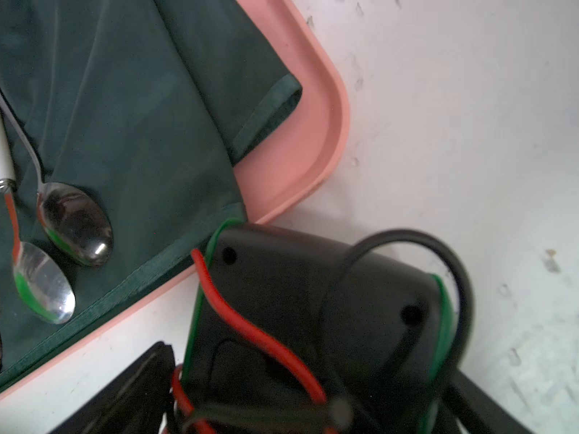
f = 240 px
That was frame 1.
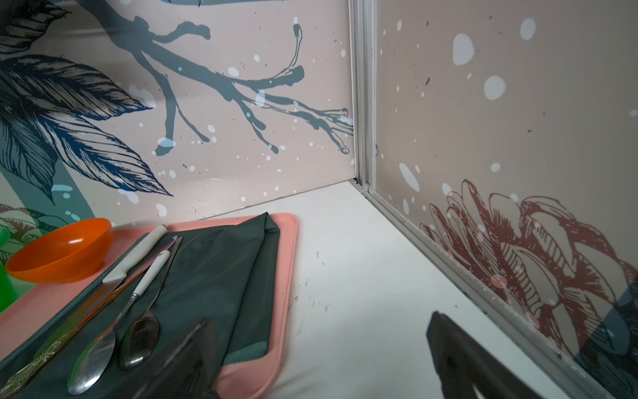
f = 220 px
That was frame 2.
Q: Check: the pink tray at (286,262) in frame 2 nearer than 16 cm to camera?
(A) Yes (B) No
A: (B)
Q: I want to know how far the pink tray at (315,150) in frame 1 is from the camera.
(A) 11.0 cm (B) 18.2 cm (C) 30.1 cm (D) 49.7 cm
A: (A)
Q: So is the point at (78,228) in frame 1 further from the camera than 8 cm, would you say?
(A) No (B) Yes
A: (B)
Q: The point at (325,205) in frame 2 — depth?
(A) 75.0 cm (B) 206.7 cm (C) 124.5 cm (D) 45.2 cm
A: (D)
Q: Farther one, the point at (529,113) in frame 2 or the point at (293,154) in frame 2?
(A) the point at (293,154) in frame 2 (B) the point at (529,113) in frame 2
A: (A)
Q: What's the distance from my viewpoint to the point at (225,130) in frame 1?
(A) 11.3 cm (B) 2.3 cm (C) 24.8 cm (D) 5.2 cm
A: (A)
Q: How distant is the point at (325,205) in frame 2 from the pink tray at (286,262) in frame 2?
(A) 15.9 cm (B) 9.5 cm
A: (A)
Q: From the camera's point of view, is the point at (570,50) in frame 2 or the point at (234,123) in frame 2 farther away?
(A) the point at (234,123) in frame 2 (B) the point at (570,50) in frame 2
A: (A)
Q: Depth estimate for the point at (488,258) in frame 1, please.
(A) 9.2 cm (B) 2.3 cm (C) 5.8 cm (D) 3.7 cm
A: (A)
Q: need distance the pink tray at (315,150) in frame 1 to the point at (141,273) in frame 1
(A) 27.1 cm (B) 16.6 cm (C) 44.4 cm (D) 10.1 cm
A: (D)
